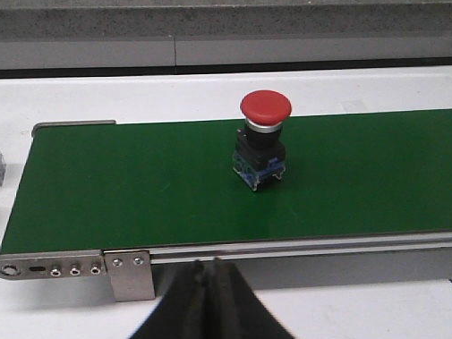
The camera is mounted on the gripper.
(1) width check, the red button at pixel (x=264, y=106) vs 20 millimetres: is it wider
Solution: yes
